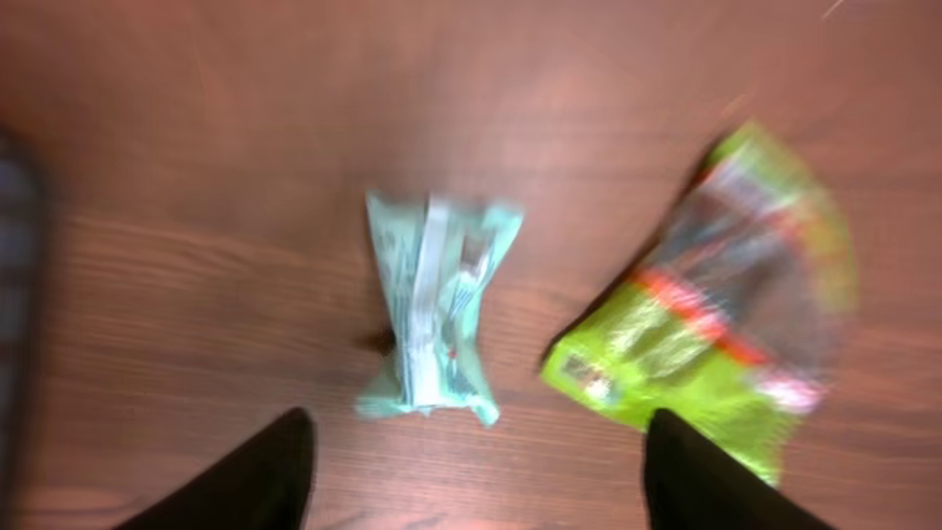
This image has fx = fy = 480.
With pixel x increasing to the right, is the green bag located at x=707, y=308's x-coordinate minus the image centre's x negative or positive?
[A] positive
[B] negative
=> [A]
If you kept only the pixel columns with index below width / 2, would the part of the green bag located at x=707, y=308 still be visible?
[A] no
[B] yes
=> [A]
